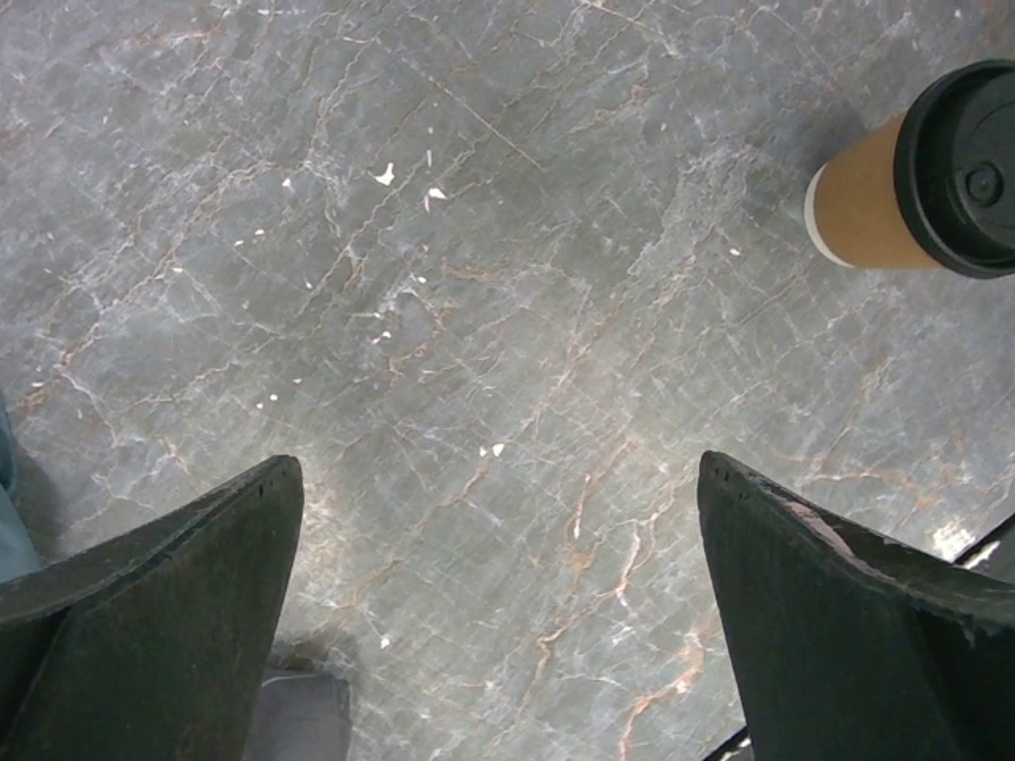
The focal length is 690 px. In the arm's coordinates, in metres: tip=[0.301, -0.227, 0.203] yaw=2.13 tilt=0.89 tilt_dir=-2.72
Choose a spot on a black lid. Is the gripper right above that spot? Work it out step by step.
Black lid: at (1006, 130)
Spot straight below the gripper: (436, 418)
Gap right in the image ≈ 0.220 m
Gap up in the image ≈ 0.116 m
Image right, in the arm's axes = (cos(yaw), sin(yaw)) = (cos(2.13), sin(2.13)) = (-0.531, 0.848)
Image up, in the arm's axes = (-sin(yaw), cos(yaw)) = (-0.848, -0.531)
Move = gap right × image right + gap up × image up = 0.220 × (-0.531, 0.848) + 0.116 × (-0.848, -0.531) = (-0.215, 0.125) m
Goal = tip + move = (0.301, -0.227) + (-0.215, 0.125) = (0.086, -0.102) m
Length of the move = √((-0.215)² + 0.125²) = 0.249 m
Lined up (within 0.02 m)? 0.249 ≥ 0.02, so no
